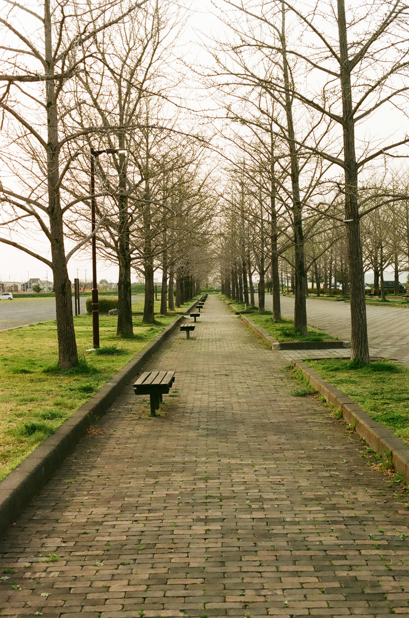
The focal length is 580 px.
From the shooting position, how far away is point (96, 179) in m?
15.9

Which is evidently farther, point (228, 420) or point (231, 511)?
point (228, 420)

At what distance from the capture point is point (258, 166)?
438 inches

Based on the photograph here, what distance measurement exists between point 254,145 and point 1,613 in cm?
1460

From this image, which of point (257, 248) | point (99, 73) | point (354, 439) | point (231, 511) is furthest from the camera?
point (257, 248)

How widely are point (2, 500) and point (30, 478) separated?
0.61m

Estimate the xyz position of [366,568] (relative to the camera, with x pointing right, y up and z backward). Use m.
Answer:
(0.98, -1.57, -3.49)

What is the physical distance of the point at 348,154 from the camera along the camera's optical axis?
1041 cm

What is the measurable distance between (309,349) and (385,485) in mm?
9922

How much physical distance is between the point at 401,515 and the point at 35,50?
802 centimetres

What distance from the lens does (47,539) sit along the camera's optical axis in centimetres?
398

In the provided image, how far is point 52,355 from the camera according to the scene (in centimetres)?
1297

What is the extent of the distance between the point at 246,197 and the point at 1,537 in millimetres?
27934

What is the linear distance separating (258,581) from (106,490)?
1.98 meters

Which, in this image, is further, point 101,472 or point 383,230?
point 383,230

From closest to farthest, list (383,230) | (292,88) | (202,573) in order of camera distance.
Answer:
(202,573), (292,88), (383,230)

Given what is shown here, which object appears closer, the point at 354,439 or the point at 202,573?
the point at 202,573

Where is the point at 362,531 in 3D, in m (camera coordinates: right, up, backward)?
(1.11, -1.55, -4.04)

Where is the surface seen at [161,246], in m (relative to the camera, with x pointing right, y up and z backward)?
(-1.62, 2.33, -21.67)

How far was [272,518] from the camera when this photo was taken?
4.27 meters

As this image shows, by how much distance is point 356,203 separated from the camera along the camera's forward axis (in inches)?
405

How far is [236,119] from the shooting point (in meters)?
9.28

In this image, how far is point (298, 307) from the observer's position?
1709 centimetres
